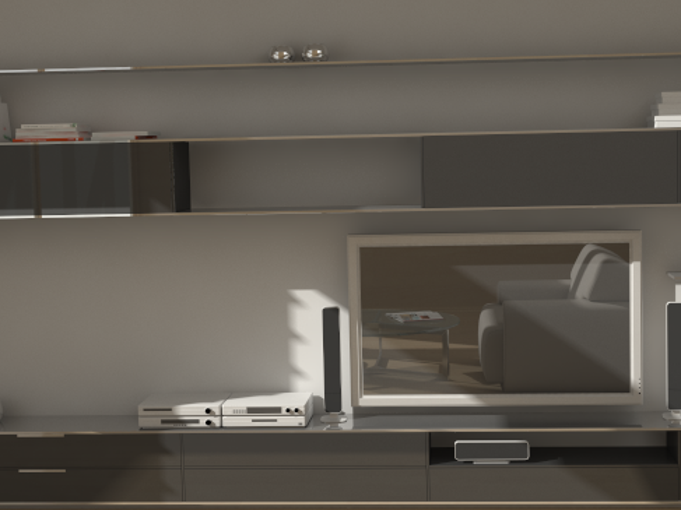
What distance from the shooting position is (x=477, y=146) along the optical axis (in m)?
4.91

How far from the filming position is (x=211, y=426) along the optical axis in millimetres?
5186

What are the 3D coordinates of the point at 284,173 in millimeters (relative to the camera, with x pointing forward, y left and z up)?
(5299, 238, 347)

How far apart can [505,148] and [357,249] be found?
774 millimetres

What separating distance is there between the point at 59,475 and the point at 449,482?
162 cm

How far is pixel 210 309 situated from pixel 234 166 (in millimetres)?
626

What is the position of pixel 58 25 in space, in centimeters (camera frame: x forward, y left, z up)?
(534, 121, 98)

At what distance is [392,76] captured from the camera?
521cm

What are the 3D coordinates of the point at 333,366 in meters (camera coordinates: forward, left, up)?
(5.22, 0.03, -0.47)

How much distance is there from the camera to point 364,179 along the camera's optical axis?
17.3 ft

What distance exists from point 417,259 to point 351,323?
0.39 m

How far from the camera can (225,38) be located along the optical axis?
5.27 metres

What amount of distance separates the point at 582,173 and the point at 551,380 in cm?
90

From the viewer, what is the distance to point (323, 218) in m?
5.30

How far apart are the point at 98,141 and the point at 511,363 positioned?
193cm

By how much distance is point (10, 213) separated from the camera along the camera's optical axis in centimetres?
512

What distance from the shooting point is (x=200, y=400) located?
5260 mm

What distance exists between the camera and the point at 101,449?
204 inches
